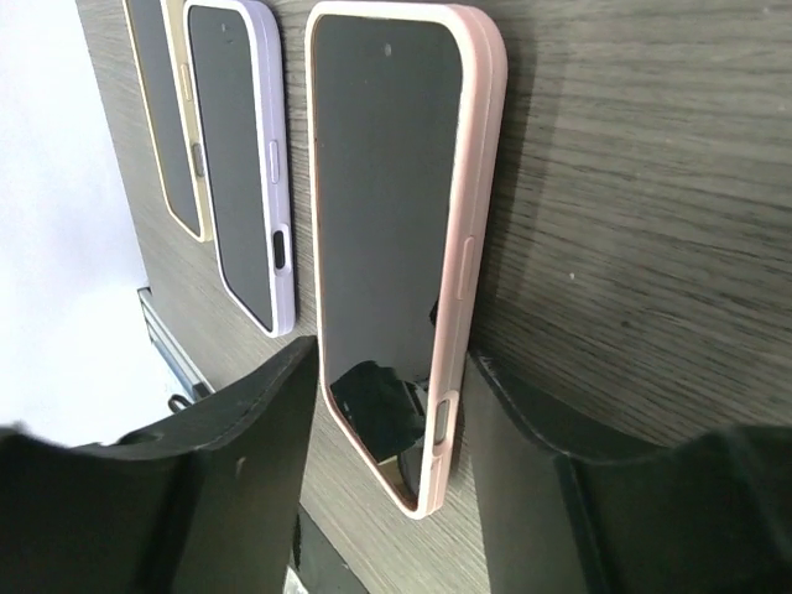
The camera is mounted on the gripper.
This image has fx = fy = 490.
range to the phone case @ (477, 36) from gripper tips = 8.9 centimeters.
